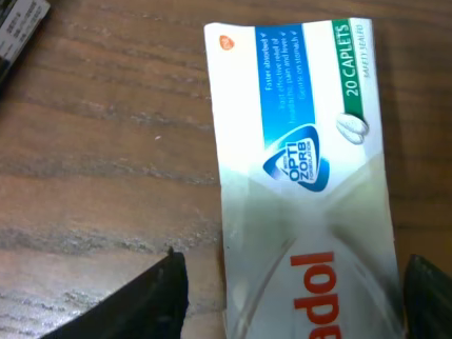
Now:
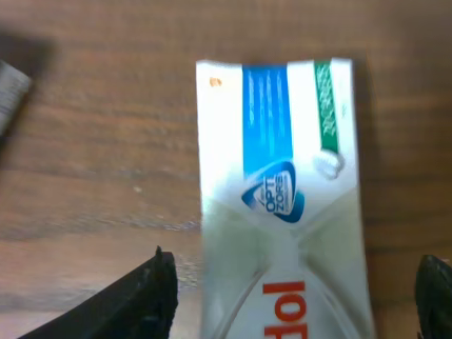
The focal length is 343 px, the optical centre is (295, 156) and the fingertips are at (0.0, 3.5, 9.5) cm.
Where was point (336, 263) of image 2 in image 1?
[364, 233]
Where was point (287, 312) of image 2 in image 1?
[316, 283]
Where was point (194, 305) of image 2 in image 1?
[211, 263]
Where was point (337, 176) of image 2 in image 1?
[363, 141]
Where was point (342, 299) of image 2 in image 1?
[373, 268]
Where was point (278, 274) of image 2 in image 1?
[305, 245]
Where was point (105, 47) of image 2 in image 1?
out of view
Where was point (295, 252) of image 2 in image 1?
[322, 222]
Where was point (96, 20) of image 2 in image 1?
out of view
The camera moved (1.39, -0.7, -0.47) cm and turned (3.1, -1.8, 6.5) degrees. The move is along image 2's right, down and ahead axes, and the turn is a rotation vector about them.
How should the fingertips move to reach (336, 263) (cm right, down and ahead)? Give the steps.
Same point in image 1: (364, 233)
Lens distortion: small
Corrected for the turn = (364, 233) rotated by (-3.1, 1.8, -6.5) degrees = (386, 244)
Parallax in x = 386 − 336 = 50 px
Pixels from centre = 386 − 295 = 91 px
Depth = (focal length × move right − pixels from centre × move ahead) / parallax = (343 × 1.39 − 91 × (-0.47)) / 50 = (476.77 − (-42.77)) / 50 = 519.54 / 50 = 10.4 cm
Right of the camera = (x − centre x) × depth / focal length = (336 − 295) × 10.4 / 343 = 1.2 cm
Down from the camera = (y − centre y) × depth / focal length = (263 − 156) × 10.4 / 343 = 3.2 cm
Offset = (right, down, depth) − fingertips = (1.2, 3.2, 10.4) − (0.0, 3.5, 9.5) = (1.2, -0.3, 0.9) cm
Is that point where the fingertips would close? maybe
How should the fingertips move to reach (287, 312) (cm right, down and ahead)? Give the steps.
Same point in image 1: (316, 283)
Lens distortion: small
Corrected for the turn = (316, 283) rotated by (-3.1, 1.8, -6.5) degrees = (343, 301)
Parallax in x = 343 − 287 = 56 px
Pixels from centre = 343 − 295 = 48 px
Depth = (focal length × move right − pixels from centre × move ahead) / parallax = (343 × 1.39 − 48 × (-0.47)) / 56 = (476.77 − (-22.56)) / 56 = 499.33 / 56 = 8.9 cm
Right of the camera = (x − centre x) × depth / focal length = (287 − 295) × 8.9 / 343 = -0.2 cm
Down from the camera = (y − centre y) × depth / focal length = (312 − 156) × 8.9 / 343 = 4.0 cm
Offset = (right, down, depth) − fingertips = (-0.2, 4.0, 8.9) − (0.0, 3.5, 9.5) = (-0.2, 0.5, -0.6) cm
Is that point where the fingertips would close? yes
